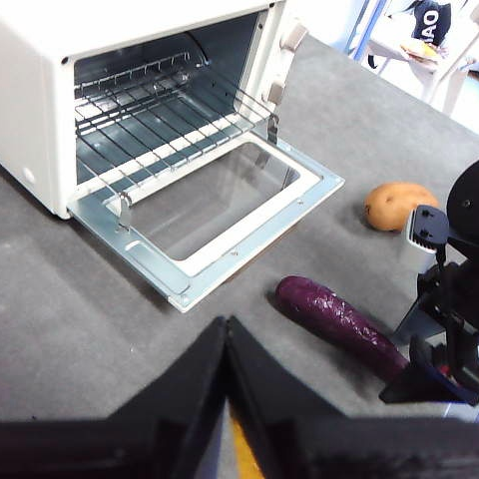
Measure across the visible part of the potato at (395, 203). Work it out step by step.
Actual span: about 8.0 cm
Edges: (368, 221), (423, 187)
Span in pixels = sqrt((423 - 368)^2 + (221 - 187)^2) = 65 px
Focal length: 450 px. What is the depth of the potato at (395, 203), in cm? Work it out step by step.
Distance = focal length * actual span / span in pixels = 450 * 8.0 / 65 = 55.4 cm
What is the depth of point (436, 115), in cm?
83.6
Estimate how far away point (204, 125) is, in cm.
61.3
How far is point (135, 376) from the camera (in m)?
0.39
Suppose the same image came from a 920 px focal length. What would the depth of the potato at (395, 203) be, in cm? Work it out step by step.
Distance = focal length * actual span / span in pixels = 920 * 8.0 / 65 = 113.2 cm
